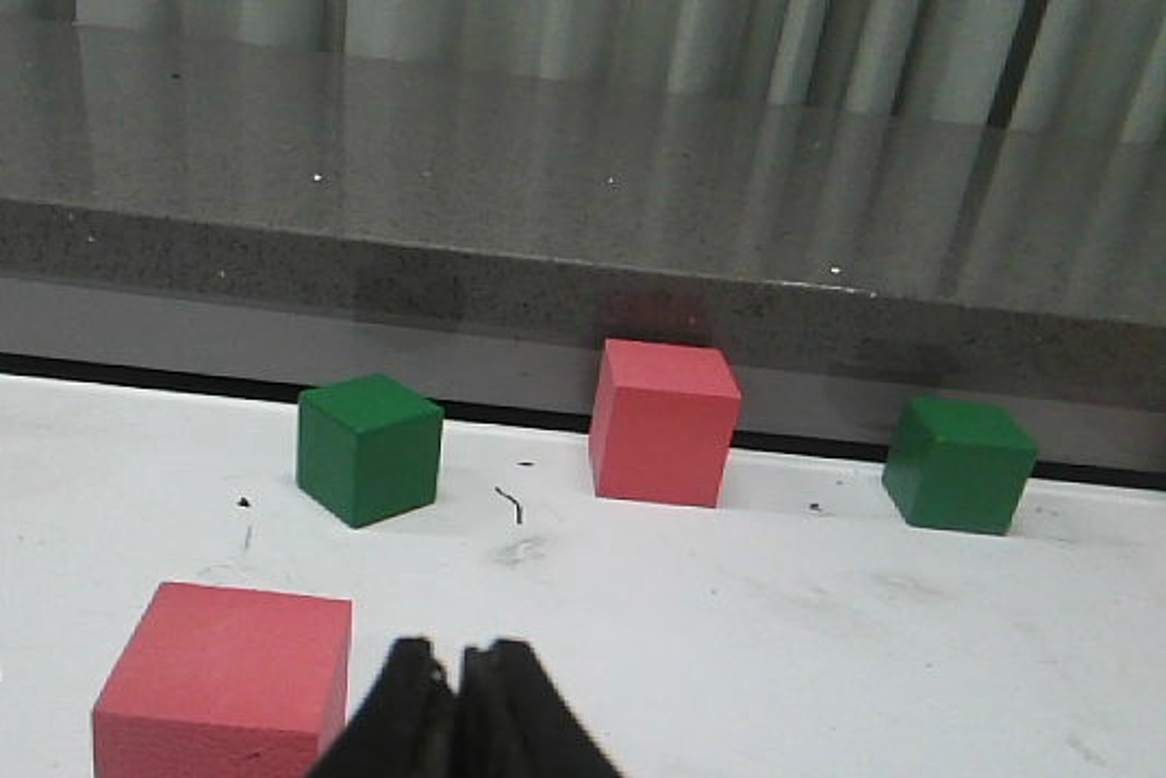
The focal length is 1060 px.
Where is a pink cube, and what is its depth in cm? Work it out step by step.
Location: (667, 407)
Edges: (656, 499), (672, 344)
Apparent size = sqrt((672 - 656)**2 + (499 - 344)**2) = 156 px
Actual size ~ 8.0 cm
Distance = focal length * actual size / apparent size = 1060 * 8.0 / 156 = 54.4 cm
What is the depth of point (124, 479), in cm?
49.4
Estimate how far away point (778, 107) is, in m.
1.054
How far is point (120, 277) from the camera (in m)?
0.558
